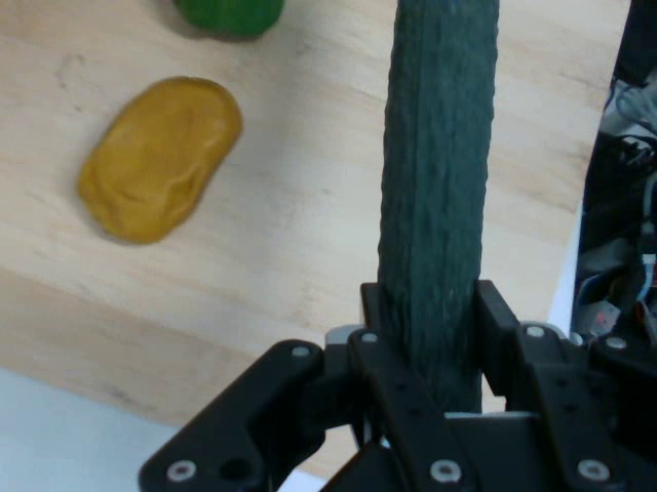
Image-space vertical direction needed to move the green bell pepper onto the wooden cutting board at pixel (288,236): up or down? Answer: down
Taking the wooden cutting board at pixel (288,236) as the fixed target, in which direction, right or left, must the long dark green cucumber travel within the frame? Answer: left
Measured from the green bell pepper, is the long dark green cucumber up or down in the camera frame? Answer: down
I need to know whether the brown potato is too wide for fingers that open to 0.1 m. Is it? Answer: no
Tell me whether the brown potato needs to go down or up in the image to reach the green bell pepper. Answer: up
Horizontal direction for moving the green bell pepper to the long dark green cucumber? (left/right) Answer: right
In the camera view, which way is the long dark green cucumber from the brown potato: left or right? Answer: right
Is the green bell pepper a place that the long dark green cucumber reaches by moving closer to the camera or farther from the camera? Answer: farther
